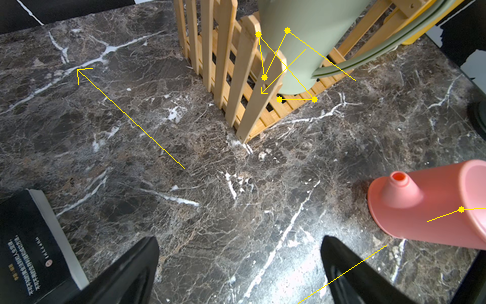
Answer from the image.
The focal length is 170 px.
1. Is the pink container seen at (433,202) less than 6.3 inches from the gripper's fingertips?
No.
